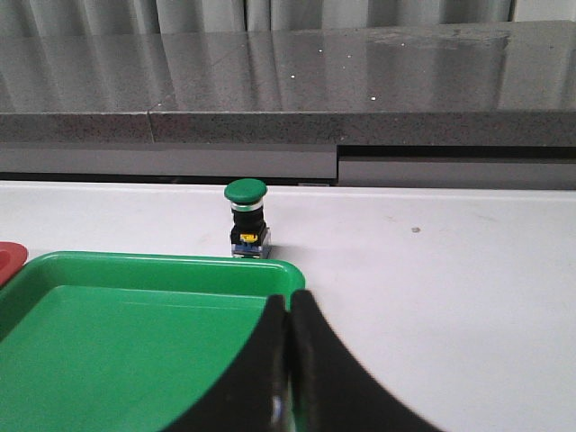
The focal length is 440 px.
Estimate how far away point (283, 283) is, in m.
0.37
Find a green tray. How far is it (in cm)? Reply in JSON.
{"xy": [117, 339], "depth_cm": 34.6}
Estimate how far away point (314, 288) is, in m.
0.39
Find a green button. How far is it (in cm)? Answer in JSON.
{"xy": [245, 191], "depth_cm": 38.8}
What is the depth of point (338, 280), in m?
0.40
